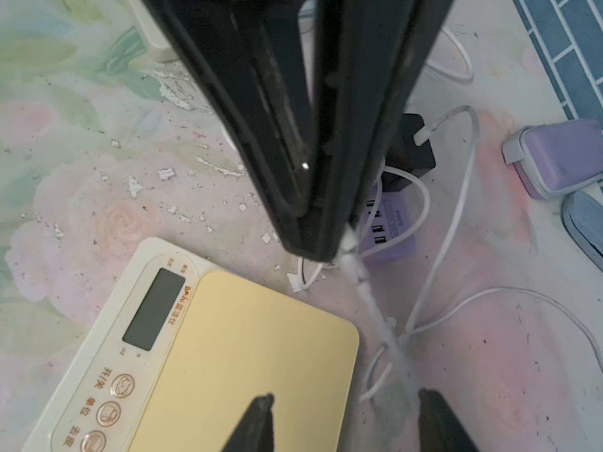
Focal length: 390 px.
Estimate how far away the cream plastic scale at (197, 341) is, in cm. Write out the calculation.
Actual size ≈ 17.5 cm
Opposite edges: (79, 351), (340, 428)
Size in pixels = √((340 − 79)² + (428 − 351)²) = 272 px
Depth = focal length × actual size ÷ size in pixels = 390 × 17.5 ÷ 272 = 25.1 cm
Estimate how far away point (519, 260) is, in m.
0.45
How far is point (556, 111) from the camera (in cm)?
59.0
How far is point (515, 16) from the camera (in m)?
0.64
